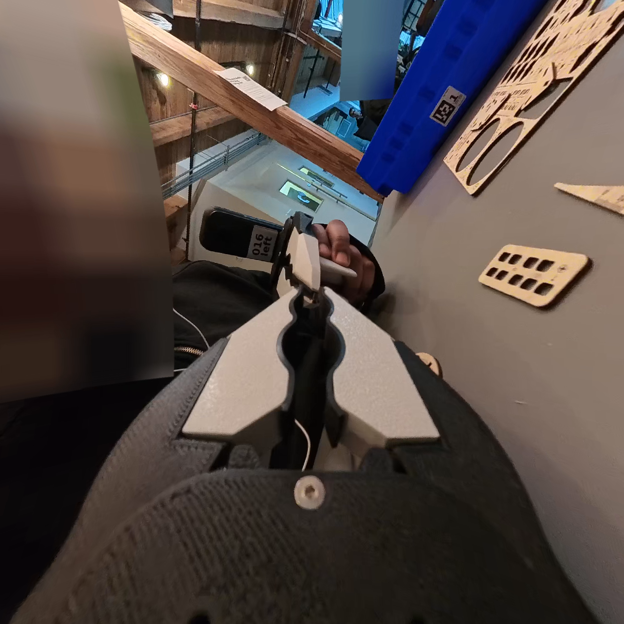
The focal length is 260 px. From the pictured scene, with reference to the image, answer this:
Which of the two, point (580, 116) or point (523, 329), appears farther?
point (580, 116)

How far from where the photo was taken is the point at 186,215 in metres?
4.488

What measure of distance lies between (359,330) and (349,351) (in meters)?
0.013

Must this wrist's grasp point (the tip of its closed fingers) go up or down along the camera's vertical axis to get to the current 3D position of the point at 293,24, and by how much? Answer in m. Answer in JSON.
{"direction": "up", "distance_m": 5.026}

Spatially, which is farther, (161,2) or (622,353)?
(161,2)

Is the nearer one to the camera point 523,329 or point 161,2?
point 523,329

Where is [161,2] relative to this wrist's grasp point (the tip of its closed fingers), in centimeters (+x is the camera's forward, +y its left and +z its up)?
(161.6, 101.5, 207.4)

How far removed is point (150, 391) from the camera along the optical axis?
278mm

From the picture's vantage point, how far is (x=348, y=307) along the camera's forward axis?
11.3 centimetres

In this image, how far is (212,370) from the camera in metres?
0.081

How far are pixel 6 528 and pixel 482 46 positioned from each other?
0.679 metres

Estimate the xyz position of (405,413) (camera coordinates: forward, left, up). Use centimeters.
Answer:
(6.9, -2.5, -2.7)

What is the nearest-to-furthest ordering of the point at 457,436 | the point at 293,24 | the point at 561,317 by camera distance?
1. the point at 457,436
2. the point at 561,317
3. the point at 293,24

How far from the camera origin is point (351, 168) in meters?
1.821

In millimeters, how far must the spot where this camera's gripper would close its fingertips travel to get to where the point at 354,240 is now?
150

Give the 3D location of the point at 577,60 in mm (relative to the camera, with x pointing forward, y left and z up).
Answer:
(178, -180, 171)

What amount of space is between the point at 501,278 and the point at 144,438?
6.84 inches

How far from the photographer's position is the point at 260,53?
4.569m

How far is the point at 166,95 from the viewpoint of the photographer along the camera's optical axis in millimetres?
3259

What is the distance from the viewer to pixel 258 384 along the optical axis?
3.02 inches

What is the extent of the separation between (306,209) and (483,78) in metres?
4.698

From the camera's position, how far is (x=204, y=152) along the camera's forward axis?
4.260m

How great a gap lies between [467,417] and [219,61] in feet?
17.814

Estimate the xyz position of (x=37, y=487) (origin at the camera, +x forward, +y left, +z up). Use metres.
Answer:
(0.211, 0.221, -0.142)

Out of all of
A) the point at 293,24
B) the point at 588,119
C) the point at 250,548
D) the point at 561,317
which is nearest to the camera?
the point at 250,548

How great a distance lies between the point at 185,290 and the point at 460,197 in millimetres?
360

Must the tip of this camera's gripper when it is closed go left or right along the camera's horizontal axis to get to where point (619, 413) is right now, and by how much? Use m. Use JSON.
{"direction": "right", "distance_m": 0.087}
